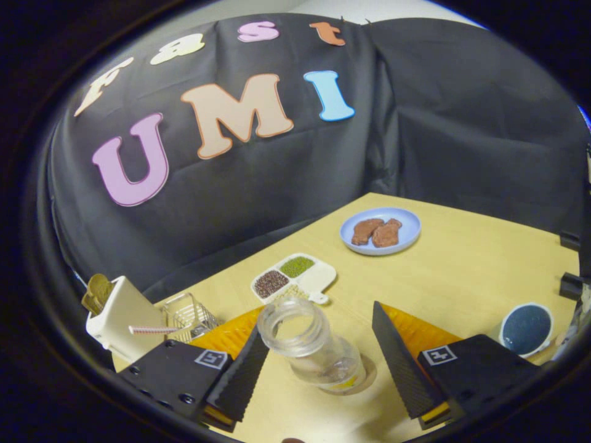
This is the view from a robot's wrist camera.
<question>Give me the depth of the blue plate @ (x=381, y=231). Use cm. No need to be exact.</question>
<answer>45</answer>
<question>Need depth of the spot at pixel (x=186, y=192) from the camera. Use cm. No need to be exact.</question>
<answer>55</answer>
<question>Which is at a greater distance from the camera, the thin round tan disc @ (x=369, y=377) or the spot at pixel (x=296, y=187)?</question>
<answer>spot at pixel (x=296, y=187)</answer>
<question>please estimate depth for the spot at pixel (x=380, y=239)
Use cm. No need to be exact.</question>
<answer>42</answer>
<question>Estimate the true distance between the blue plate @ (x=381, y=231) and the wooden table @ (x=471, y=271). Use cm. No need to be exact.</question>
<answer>24</answer>
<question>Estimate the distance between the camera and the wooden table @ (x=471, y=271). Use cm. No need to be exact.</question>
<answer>25</answer>
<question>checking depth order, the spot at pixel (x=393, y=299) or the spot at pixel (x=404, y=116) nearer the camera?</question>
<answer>spot at pixel (x=393, y=299)</answer>
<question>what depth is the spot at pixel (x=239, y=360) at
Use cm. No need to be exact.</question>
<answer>7</answer>
